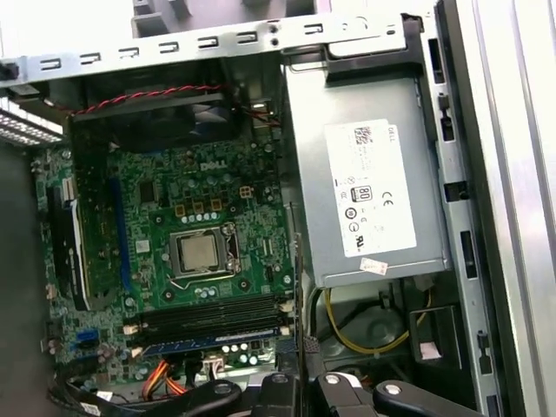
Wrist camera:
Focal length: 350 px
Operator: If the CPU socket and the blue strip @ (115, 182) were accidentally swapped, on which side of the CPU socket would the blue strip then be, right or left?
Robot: right
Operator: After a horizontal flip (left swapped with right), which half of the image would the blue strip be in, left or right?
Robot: right
